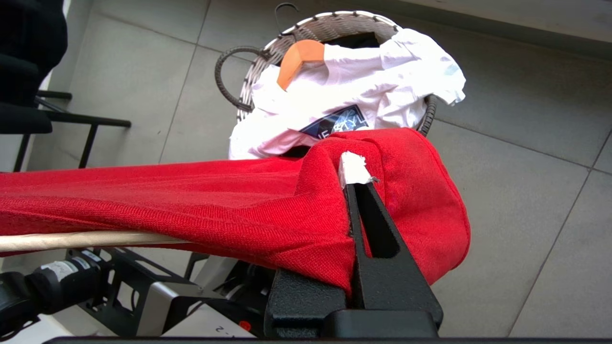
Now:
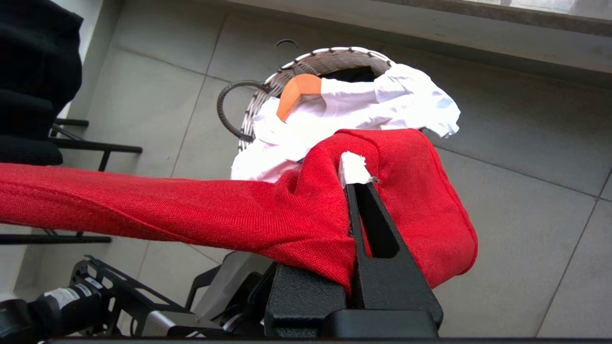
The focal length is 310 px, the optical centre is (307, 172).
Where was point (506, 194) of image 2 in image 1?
[502, 165]
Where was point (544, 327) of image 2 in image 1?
[533, 292]
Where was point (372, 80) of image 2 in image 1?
[377, 46]
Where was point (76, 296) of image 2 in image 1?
[75, 269]
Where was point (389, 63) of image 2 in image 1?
[395, 28]
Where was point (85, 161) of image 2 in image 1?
[71, 134]
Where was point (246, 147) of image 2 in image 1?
[245, 117]
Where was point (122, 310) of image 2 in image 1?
[122, 282]
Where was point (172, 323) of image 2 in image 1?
[175, 293]
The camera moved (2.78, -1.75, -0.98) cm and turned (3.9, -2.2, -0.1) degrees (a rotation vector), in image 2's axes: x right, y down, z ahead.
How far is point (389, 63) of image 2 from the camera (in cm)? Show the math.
Same point in image 1: (395, 28)
Lens distortion: small
Corrected for the turn = (395, 28) rotated by (-3.9, 2.2, 0.1) degrees = (406, 52)
Disparity in x = 406 − 389 = 17 px
Pixels from centre = 406 − 307 = 99 px
Depth = (focal length × move right − pixels from centre × move ahead) ÷ disparity = (310 × 2.78 − 99 × (-0.98)) ÷ 17 = (861.8 − (-97.02)) ÷ 17 = 958.82 ÷ 17 = 56.4 cm
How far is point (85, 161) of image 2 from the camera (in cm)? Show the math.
Same point in image 1: (71, 134)
Lens distortion: small
Corrected for the turn = (71, 134) rotated by (-3.9, 2.2, 0.1) degrees = (91, 156)
Disparity in x = 91 − 85 = 6 px, too small to triangulate
Estimated depth ≈ 143.8 cm
